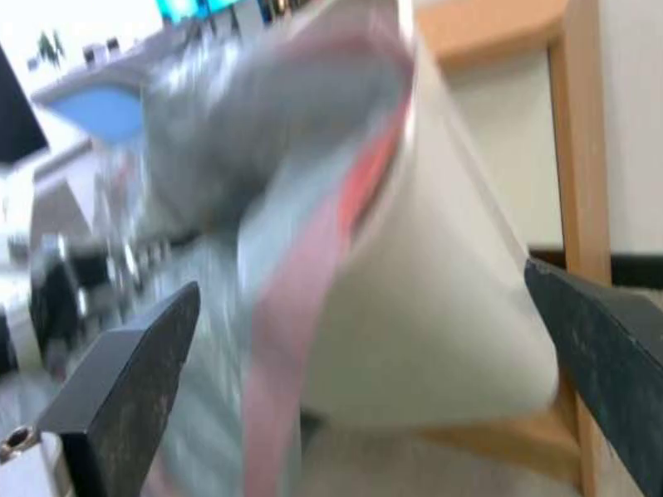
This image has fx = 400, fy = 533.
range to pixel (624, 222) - 697 mm
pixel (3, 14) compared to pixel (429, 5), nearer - Pixel (429, 5)
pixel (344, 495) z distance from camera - 634 mm
